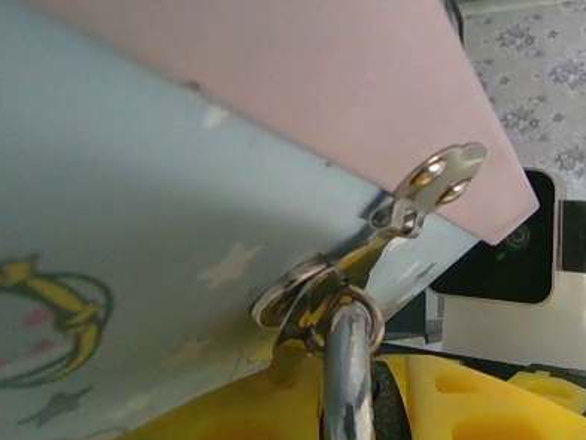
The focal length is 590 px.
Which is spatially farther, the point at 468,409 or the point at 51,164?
the point at 468,409

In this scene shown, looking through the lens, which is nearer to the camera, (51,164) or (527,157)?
(51,164)

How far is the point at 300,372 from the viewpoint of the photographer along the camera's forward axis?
8.5cm

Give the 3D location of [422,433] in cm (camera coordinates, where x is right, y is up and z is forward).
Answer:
(1.5, -2.4, 6.7)

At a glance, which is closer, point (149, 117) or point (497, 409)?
point (149, 117)

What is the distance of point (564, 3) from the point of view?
71.7cm

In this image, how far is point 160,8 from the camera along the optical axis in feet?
0.14

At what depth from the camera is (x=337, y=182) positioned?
0.231ft

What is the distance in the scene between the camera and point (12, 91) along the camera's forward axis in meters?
0.04

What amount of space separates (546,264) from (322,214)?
0.13m

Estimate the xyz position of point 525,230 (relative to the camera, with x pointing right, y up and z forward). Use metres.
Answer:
(0.073, -0.003, 0.179)

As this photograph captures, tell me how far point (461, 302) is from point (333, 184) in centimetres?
14.3

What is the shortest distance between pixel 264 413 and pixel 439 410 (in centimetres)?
2.1

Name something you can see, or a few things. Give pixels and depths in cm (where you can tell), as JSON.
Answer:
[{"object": "small metal padlock", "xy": [346, 370], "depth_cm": 6.4}, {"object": "thin flat metal key", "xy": [443, 176]}, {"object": "silvery split ring", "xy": [298, 309]}]

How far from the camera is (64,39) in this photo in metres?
0.04

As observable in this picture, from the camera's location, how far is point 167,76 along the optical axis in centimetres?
4.6

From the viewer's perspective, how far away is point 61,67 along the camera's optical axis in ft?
0.13

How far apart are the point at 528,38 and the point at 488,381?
2.489ft
